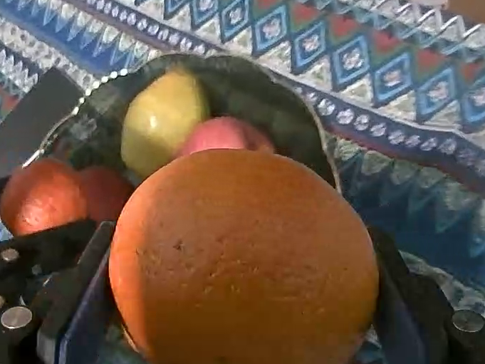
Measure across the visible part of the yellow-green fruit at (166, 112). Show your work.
Actual span: about 7.8 cm
Endpoints: (125, 163), (195, 78)
Span in pixels = sqrt((195 - 125)^2 + (163 - 78)^2) = 110 px
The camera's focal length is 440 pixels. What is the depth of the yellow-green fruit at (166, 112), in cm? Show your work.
Distance = focal length * actual span / span in pixels = 440 * 7.8 / 110 = 31.2 cm
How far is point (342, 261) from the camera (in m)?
0.082
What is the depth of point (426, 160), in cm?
25.2
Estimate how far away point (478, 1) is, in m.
0.564
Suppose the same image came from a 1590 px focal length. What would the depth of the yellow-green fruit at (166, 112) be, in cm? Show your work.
Distance = focal length * actual span / span in pixels = 1590 * 7.8 / 110 = 112.7 cm
